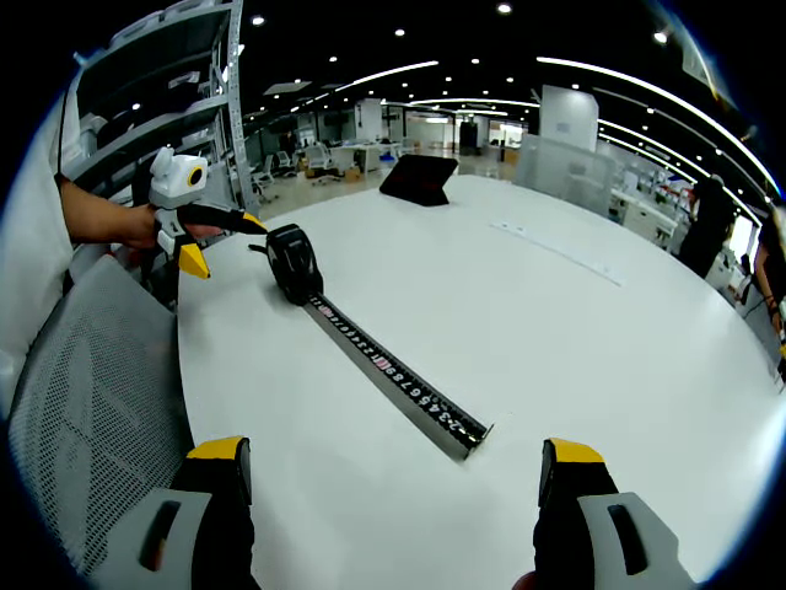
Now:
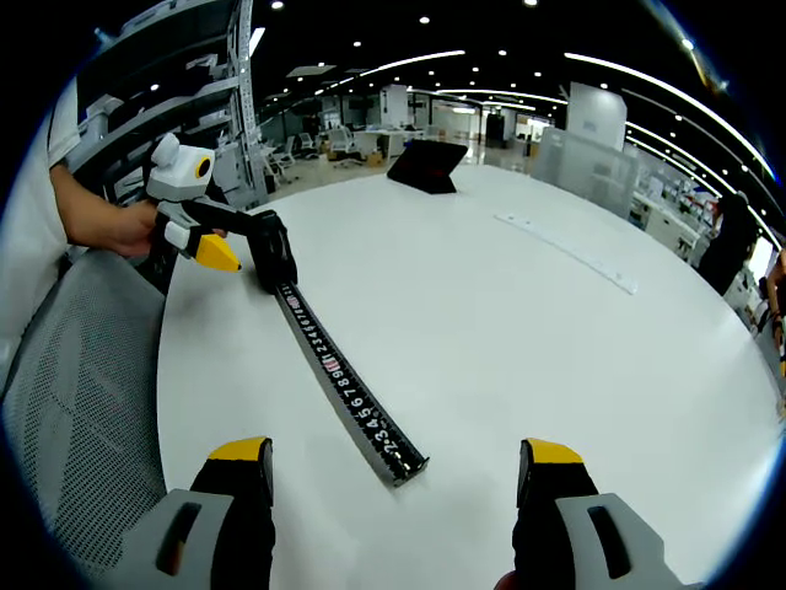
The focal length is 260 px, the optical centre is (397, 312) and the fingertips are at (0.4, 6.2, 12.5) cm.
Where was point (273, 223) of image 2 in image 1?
[298, 236]
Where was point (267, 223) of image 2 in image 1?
[291, 237]
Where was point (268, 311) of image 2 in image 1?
[299, 322]
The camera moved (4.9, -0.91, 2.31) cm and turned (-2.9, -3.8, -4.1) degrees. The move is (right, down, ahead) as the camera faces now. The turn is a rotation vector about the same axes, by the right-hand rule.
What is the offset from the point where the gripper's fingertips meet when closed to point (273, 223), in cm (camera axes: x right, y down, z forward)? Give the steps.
Same point in image 1: (298, 236)
Lens distortion: too large to triangulate
Depth ≈ 25.2 cm
Right of the camera ≈ -13.7 cm
Down from the camera ≈ -9.8 cm
From the fingertips = (right, down, depth) - fingertips = (-13.7, -9.8, 25.2) - (0.4, 6.2, 12.5) = (-14.1, -16.0, 12.7) cm
Would the fingertips close on that exact spot? no
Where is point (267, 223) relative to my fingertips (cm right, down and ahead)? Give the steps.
Same point in image 1: (291, 237)
Lens distortion: too large to triangulate
Depth ≈ 24.9 cm
Right of the camera ≈ -14.3 cm
Down from the camera ≈ -9.8 cm
From the fingertips = (right, down, depth) - fingertips = (-14.3, -9.8, 24.9) - (0.4, 6.2, 12.5) = (-14.7, -16.0, 12.4) cm
Would the fingertips close on that exact spot? no
